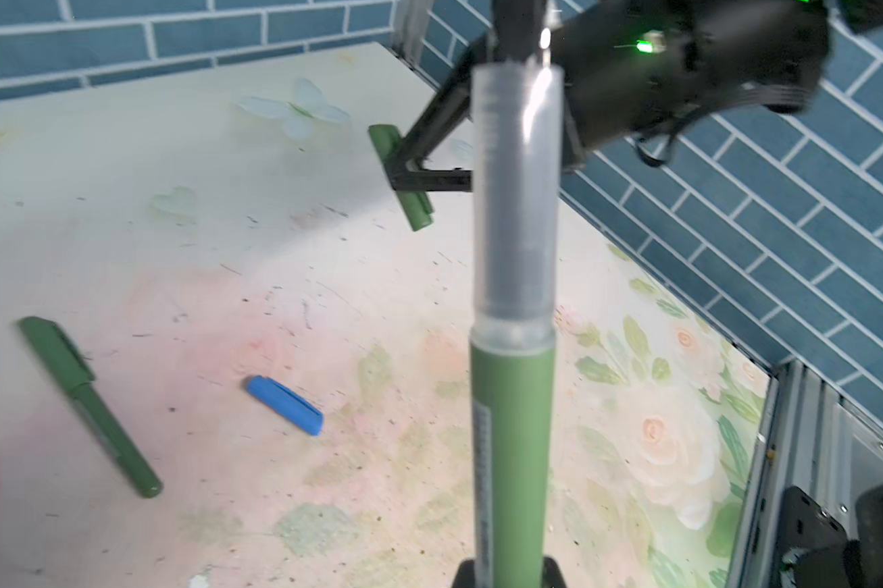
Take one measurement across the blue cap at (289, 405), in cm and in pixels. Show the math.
Real size ≈ 6.0 cm
Opposite edges: (250, 379), (321, 426)
Size in pixels = sqrt((321 - 250)^2 + (426 - 379)^2) = 85 px
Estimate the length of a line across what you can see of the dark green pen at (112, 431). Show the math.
Real size ≈ 14.3 cm
Opposite edges: (31, 317), (157, 494)
Size in pixels = sqrt((157 - 31)^2 + (494 - 317)^2) = 217 px
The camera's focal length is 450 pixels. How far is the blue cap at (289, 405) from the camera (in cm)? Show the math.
Distance from the camera = focal length * real size / size in pixels = 450 * 6.0 / 85 = 31.8 cm
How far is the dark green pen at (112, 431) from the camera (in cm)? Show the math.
Distance from the camera = focal length * real size / size in pixels = 450 * 14.3 / 217 = 29.7 cm
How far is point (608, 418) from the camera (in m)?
0.444
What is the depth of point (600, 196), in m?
0.675
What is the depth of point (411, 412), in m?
0.367
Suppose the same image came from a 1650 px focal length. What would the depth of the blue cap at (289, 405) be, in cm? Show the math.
Distance from the camera = focal length * real size / size in pixels = 1650 * 6.0 / 85 = 116.5 cm
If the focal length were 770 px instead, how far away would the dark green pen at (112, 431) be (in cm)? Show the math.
Distance from the camera = focal length * real size / size in pixels = 770 * 14.3 / 217 = 50.7 cm
